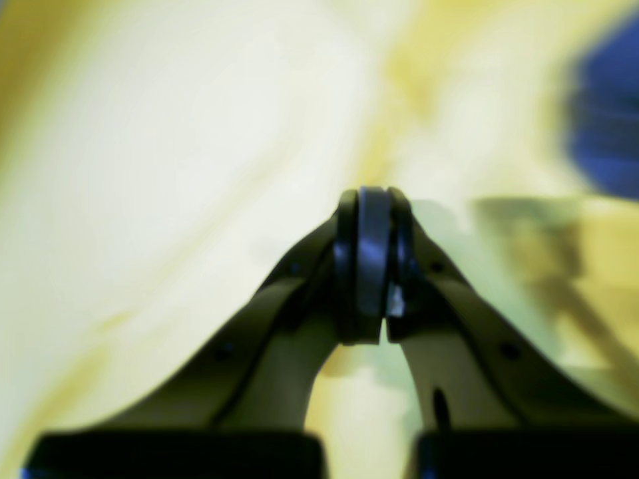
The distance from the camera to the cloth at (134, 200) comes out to 25.6 cm.
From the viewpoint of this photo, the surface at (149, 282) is 25.0 cm away.
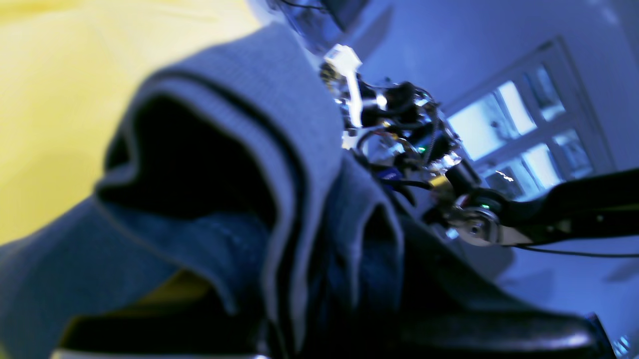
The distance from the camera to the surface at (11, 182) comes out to 13.6 cm.
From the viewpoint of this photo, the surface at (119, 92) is 20.7 cm away.
